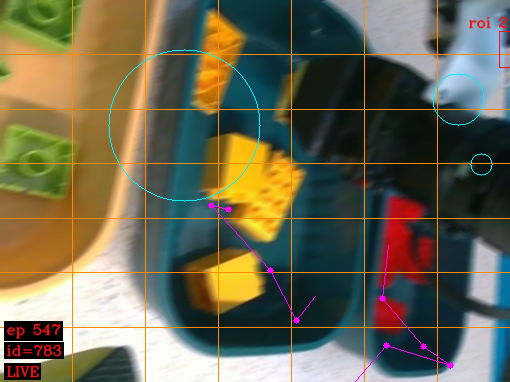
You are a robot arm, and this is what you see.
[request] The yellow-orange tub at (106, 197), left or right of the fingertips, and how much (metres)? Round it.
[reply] left: 0.10 m
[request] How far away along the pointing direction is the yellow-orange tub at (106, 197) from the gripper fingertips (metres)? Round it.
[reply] roughly 0.13 m
